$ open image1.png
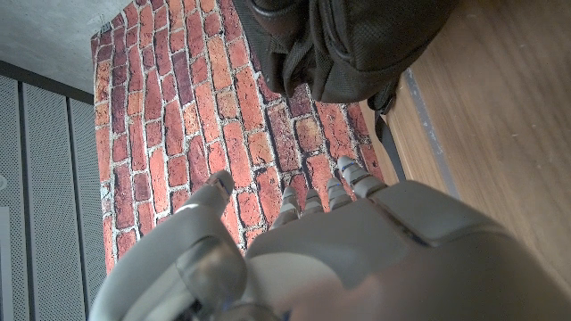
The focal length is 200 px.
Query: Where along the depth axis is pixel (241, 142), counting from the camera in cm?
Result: 56 centimetres
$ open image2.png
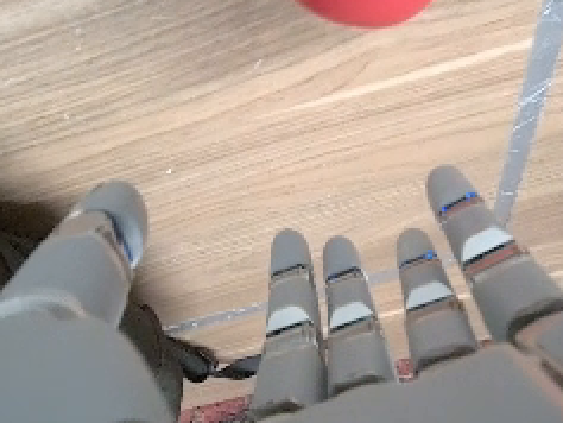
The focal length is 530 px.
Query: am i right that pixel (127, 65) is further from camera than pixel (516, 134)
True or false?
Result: false
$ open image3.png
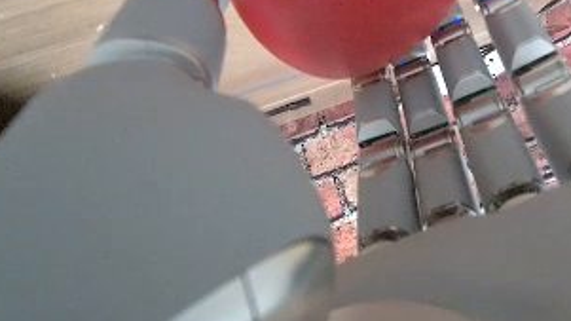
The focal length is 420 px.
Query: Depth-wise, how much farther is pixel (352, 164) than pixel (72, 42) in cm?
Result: 44 centimetres
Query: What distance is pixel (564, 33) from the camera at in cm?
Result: 66 centimetres
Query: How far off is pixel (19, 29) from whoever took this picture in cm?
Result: 25 centimetres
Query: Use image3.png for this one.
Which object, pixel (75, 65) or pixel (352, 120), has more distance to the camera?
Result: pixel (352, 120)
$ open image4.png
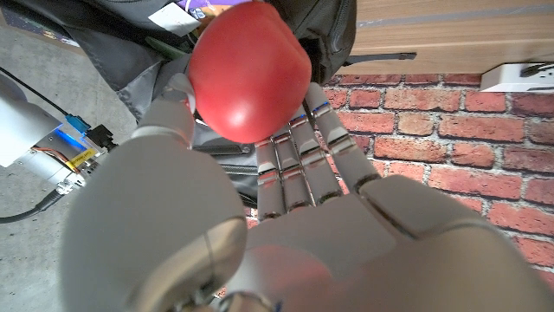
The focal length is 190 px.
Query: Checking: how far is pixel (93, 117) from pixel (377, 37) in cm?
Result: 101 centimetres
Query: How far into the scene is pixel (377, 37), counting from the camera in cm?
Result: 41 centimetres
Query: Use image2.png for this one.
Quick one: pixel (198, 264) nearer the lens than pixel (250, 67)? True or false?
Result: false
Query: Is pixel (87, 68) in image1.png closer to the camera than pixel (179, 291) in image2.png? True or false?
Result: false
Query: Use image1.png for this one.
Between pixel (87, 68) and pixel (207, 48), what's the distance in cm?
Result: 108 centimetres
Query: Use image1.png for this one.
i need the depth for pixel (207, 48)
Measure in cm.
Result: 66 centimetres
